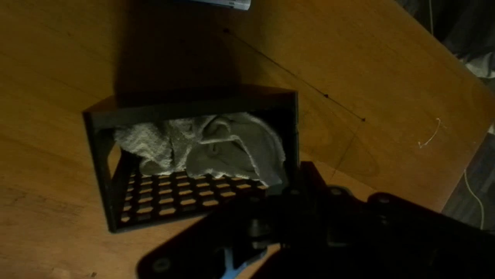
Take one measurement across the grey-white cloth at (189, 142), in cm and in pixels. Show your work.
Actual span ≈ 12.4 cm
Opposite edges: (114, 135), (284, 152)
Span in pixels = √((284 - 114)² + (152 - 135)²) = 171 px
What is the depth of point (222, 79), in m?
0.310
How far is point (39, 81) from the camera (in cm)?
25.9
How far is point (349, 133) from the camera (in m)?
0.377
